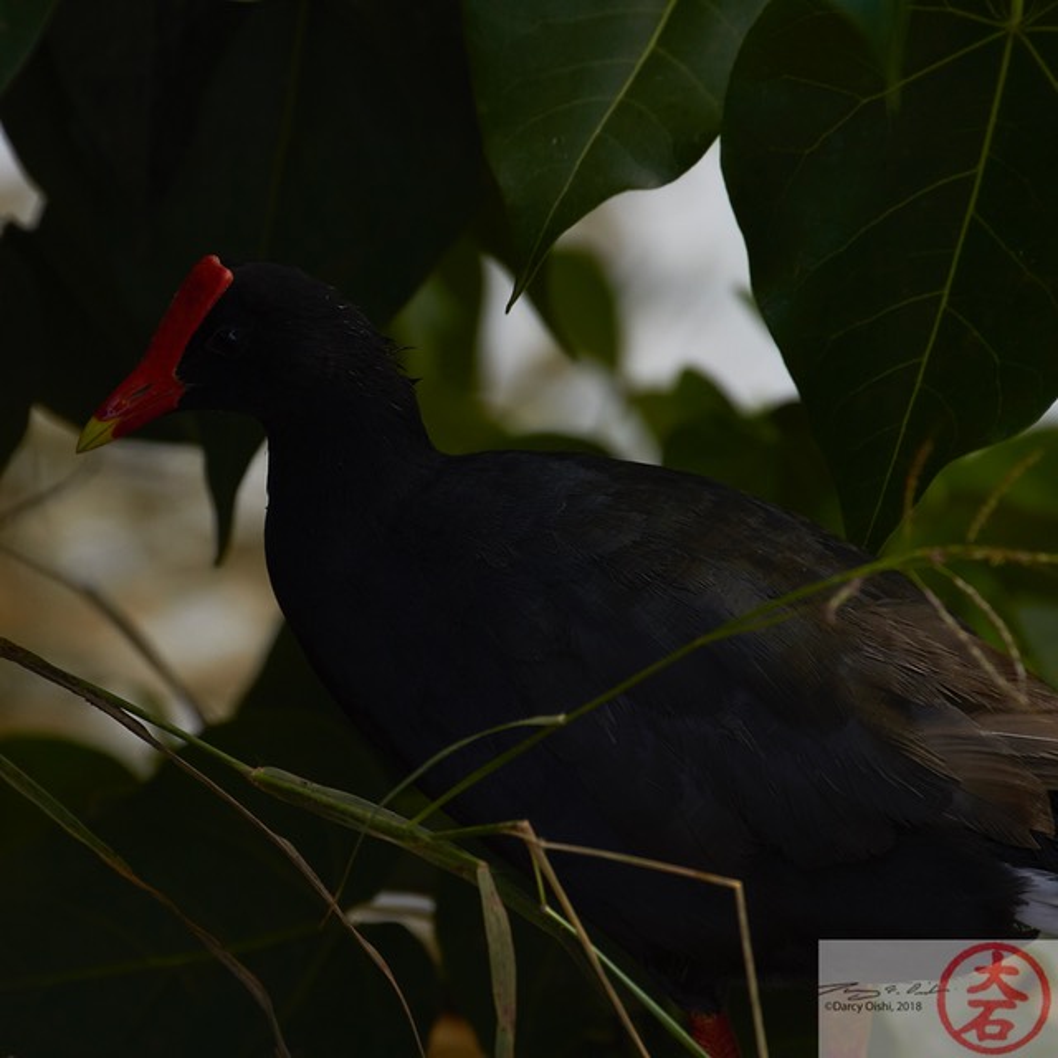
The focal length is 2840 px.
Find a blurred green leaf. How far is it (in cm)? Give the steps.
Position in the image: (579, 305)
Edge pixels: (554, 252), (610, 369)
Size in pixels = sqrt((610 - 554)**2 + (369 - 252)**2) = 130 px
Actual size ~ 3.8 cm
Distance from the camera = focal length * actual size / size in pixels = 2840 * 3.8 / 130 = 83.0 cm
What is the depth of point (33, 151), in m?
0.622
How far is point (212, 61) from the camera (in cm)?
62.7
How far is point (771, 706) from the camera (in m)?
0.526
